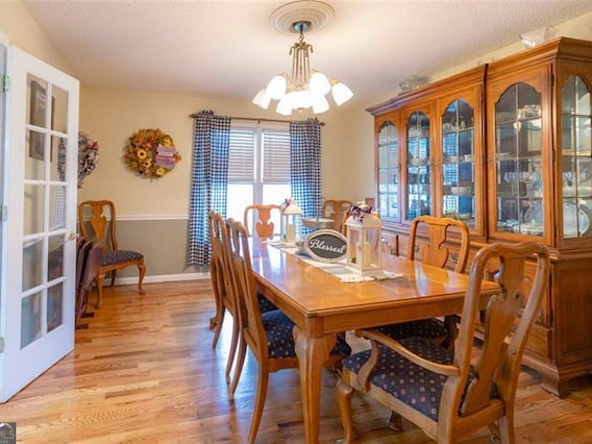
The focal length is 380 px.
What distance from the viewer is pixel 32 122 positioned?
7.37 feet

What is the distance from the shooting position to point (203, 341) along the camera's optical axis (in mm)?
2936

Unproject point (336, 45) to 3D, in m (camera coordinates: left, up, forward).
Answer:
(-0.32, 1.41, 3.02)

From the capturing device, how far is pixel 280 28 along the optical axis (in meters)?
2.64

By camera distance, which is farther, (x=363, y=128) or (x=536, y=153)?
(x=363, y=128)

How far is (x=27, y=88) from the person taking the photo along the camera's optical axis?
218cm

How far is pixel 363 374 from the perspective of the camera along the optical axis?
150 cm

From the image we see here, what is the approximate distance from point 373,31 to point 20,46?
7.81 ft

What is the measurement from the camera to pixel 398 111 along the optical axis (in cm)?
356

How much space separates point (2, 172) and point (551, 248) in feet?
10.4

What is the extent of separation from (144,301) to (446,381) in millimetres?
3398

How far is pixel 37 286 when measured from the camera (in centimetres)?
232

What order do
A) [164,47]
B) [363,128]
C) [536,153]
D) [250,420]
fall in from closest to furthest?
1. [250,420]
2. [536,153]
3. [164,47]
4. [363,128]

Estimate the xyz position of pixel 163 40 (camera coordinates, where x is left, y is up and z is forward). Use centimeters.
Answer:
(104, 142, 289)

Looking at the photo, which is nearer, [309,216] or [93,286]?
[93,286]

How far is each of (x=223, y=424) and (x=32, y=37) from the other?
9.20 feet

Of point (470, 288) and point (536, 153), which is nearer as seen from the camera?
point (470, 288)

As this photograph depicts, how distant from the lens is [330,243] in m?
2.30

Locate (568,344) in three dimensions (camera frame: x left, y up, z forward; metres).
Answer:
(-1.62, -0.73, 2.28)

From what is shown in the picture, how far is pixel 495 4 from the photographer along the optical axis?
2.41m

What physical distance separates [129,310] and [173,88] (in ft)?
8.27

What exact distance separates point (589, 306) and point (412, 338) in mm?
1310

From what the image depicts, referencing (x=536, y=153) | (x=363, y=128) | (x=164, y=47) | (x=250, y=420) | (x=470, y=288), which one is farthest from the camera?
(x=363, y=128)
